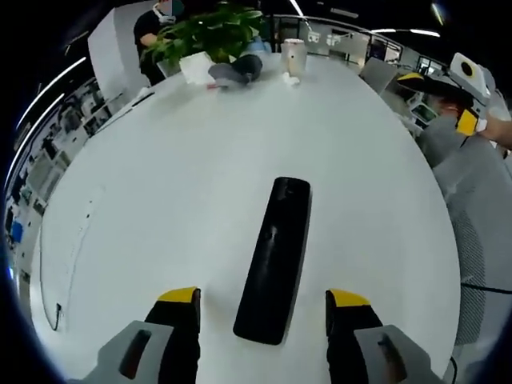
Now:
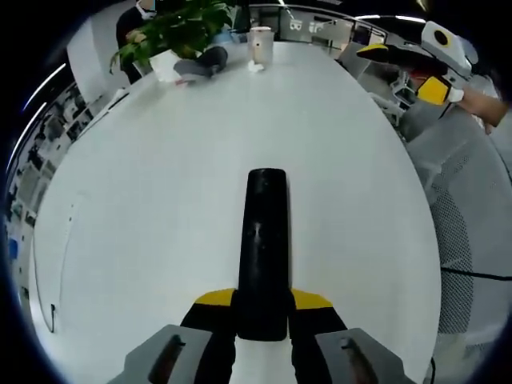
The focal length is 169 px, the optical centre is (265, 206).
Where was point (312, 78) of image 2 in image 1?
[345, 96]
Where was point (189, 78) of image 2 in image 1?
[223, 83]
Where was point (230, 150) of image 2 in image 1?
[282, 162]
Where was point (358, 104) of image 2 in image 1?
[389, 125]
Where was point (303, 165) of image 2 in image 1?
[354, 184]
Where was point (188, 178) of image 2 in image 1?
[240, 188]
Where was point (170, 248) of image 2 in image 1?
[222, 262]
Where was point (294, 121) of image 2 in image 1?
[339, 139]
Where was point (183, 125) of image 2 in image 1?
[225, 130]
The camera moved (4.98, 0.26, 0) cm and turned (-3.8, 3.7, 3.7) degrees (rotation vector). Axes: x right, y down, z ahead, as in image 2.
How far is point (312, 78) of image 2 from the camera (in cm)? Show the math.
Same point in image 1: (345, 96)
Lens distortion: too large to triangulate
Depth ≈ 34.0 cm
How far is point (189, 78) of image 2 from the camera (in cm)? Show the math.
Same point in image 1: (223, 83)
Lens distortion: too large to triangulate
Depth ≈ 31.1 cm
